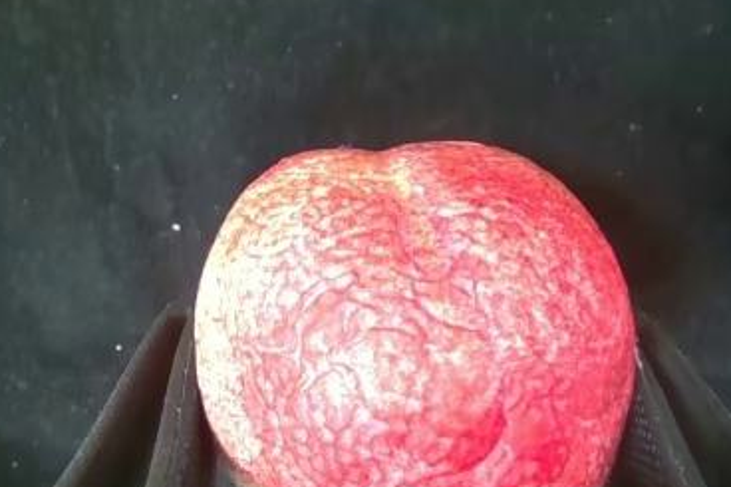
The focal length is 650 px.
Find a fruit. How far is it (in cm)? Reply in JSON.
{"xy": [418, 326], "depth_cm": 8.7}
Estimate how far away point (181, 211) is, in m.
0.13
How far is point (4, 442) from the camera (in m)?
0.16
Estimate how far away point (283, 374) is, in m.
0.09
